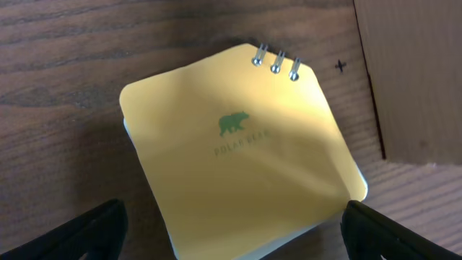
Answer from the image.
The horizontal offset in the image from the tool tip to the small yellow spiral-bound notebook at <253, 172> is 10 millimeters right.
